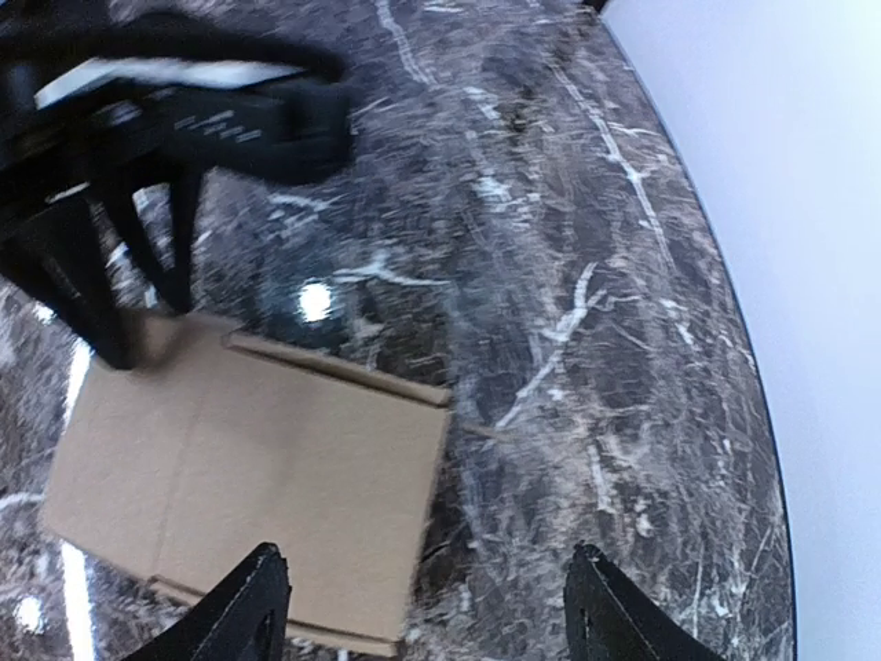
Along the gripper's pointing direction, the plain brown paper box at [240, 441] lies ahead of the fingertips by 0.08 m.
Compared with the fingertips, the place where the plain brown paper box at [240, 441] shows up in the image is higher.
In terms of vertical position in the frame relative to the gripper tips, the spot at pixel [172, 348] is further up.
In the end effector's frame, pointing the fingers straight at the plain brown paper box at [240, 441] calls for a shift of 0.08 m left and 0.03 m down.
